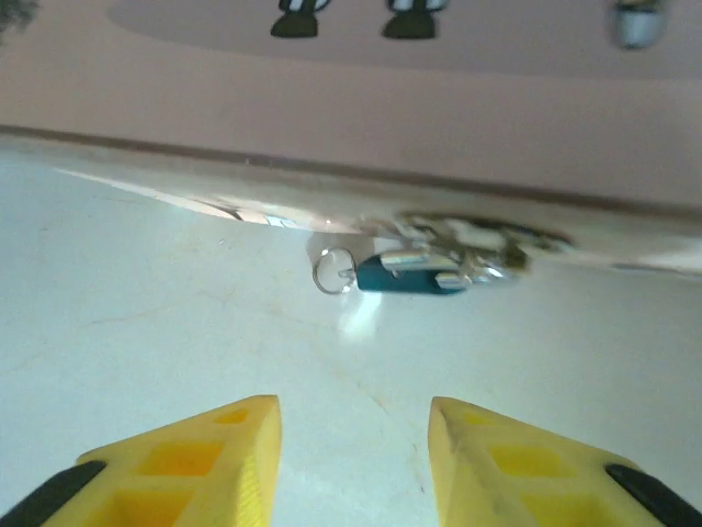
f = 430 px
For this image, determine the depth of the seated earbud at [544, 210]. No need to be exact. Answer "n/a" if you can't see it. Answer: n/a
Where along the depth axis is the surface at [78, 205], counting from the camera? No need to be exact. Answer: approx. 17 cm
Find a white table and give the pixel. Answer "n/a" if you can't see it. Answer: [165, 329]
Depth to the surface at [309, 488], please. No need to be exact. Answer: approx. 14 cm
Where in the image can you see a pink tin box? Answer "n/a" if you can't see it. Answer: [439, 99]
